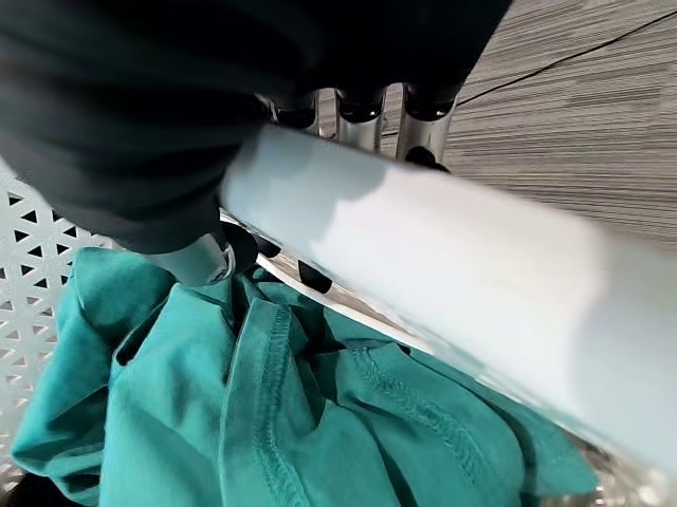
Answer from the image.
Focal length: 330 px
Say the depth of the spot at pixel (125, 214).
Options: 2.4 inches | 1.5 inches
2.4 inches

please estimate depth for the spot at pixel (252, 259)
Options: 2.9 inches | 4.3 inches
4.3 inches

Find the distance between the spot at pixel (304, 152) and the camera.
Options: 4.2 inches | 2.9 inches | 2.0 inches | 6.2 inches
2.9 inches

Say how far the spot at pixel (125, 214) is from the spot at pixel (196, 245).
0.8 inches

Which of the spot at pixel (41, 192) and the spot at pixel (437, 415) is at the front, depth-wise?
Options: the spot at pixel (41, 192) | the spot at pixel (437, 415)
the spot at pixel (41, 192)

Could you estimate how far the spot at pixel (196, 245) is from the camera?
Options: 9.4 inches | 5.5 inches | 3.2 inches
3.2 inches

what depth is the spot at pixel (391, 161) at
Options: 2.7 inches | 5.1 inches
2.7 inches

